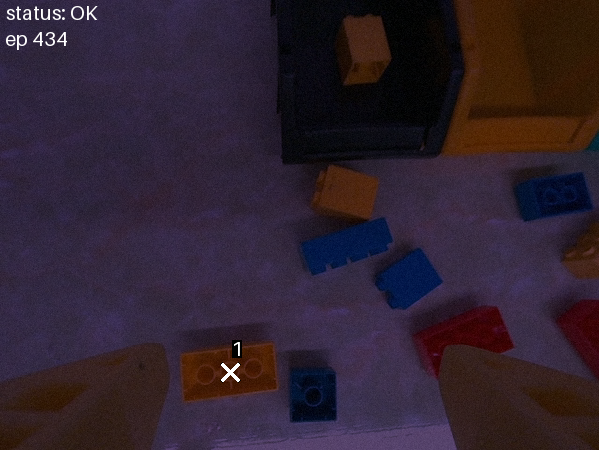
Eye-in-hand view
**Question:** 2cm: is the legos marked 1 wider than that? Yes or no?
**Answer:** Yes

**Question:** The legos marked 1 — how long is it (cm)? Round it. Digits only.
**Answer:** 6

